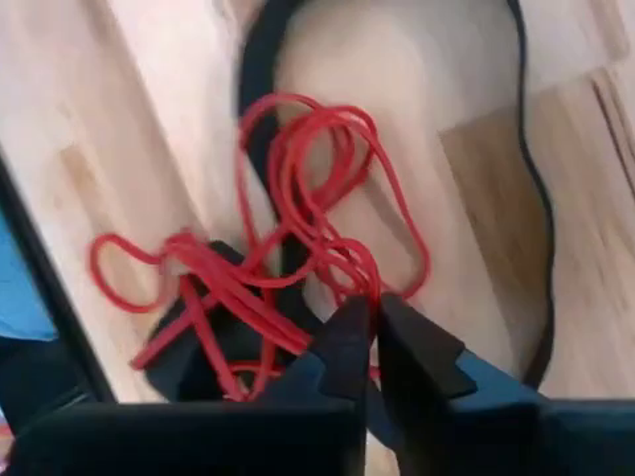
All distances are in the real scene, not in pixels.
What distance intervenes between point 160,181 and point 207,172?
0.02m

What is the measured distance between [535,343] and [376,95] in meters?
0.08

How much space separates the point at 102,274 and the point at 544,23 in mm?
183

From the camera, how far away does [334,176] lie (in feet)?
0.40

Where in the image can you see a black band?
[179, 361]

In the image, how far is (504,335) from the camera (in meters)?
0.12

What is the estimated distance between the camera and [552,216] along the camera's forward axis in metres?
0.10

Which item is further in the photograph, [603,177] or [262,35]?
[262,35]

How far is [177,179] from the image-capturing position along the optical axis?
15.4cm

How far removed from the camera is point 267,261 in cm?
13.8

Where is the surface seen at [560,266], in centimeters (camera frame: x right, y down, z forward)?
(6.1, 0.7, 10.4)

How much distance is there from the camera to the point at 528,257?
0.11 m

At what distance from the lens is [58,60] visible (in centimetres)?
16.5

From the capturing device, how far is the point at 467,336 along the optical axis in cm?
12.0

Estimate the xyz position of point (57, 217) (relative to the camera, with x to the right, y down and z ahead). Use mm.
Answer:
(-113, -9, 191)

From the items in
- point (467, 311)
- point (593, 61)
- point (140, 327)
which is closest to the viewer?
point (593, 61)

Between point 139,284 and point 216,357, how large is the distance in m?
0.06

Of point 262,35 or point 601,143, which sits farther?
point 262,35
